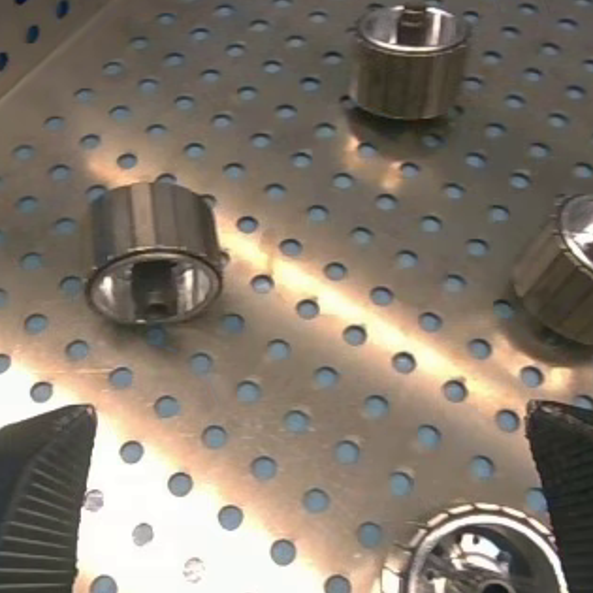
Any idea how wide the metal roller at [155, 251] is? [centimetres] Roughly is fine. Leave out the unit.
3
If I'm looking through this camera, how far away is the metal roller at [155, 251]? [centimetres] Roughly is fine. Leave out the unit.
18
